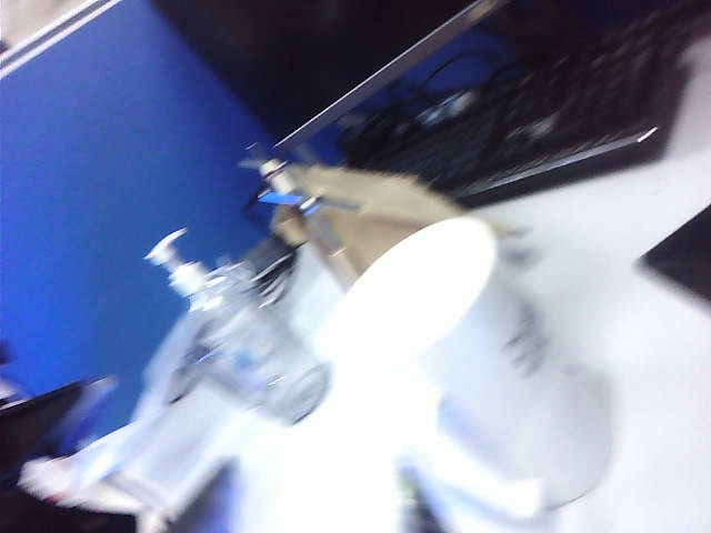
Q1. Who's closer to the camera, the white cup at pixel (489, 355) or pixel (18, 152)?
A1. the white cup at pixel (489, 355)

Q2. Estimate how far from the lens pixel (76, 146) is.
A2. 64.8 centimetres

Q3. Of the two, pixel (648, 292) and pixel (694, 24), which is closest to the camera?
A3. pixel (648, 292)

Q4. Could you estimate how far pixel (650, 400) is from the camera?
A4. 23.9 centimetres

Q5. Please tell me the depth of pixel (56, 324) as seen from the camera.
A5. 65.1 centimetres

